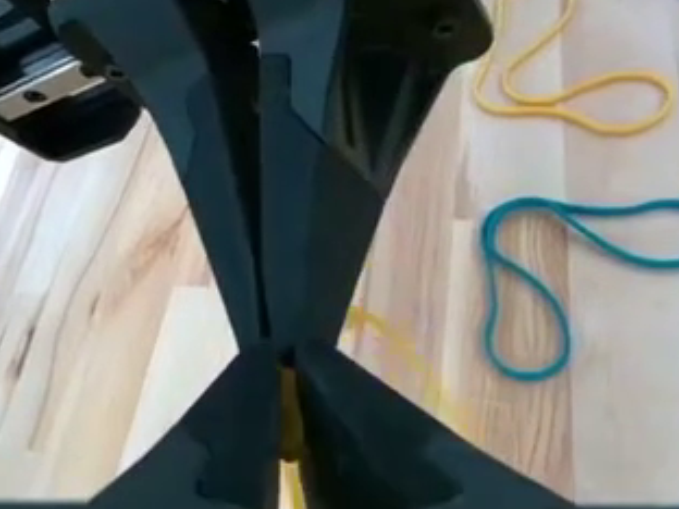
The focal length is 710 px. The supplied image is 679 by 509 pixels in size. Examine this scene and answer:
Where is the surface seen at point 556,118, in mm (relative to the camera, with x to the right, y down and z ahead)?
(91, -59, 321)

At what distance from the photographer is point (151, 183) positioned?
385 mm

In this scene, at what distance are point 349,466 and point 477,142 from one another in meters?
0.269

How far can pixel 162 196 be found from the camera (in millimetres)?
376

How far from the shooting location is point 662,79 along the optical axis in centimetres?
31.5

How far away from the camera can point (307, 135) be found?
114 millimetres

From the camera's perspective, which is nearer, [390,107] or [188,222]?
[390,107]

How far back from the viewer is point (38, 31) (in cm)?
15.4

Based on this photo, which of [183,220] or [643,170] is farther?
[183,220]

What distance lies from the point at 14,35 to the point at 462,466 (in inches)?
5.51

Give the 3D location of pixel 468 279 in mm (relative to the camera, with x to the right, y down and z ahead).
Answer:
(49, 10, 289)

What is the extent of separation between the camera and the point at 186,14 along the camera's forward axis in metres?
0.125

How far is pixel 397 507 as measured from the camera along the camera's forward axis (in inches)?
2.49

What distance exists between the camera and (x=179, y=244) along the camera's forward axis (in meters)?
0.351

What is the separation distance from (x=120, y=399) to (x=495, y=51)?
0.798 feet

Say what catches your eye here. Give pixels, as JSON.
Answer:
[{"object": "band", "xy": [292, 433]}]

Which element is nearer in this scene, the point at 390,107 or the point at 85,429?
the point at 390,107

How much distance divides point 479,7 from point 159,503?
11.2cm
